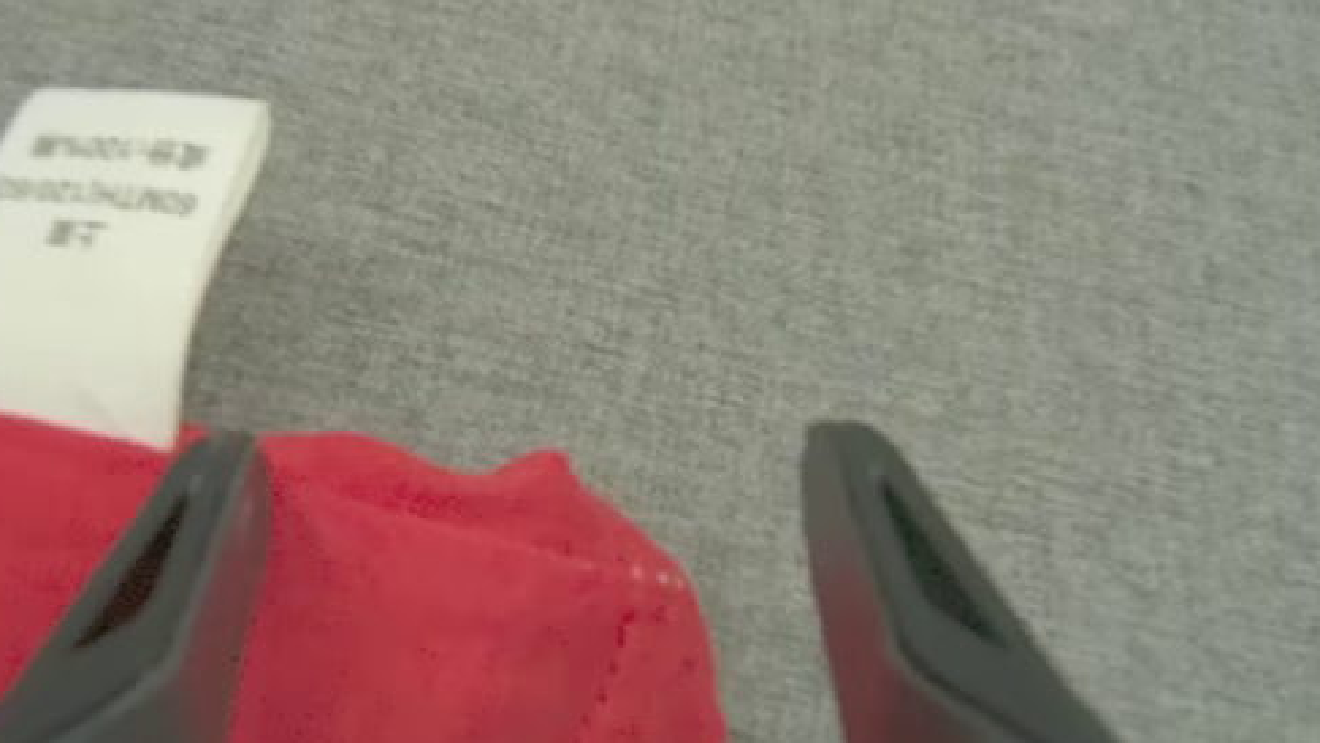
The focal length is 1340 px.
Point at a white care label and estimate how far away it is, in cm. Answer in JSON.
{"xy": [96, 258], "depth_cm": 11.9}
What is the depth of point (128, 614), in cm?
9.0
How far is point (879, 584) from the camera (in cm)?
9.0
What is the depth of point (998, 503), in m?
0.145
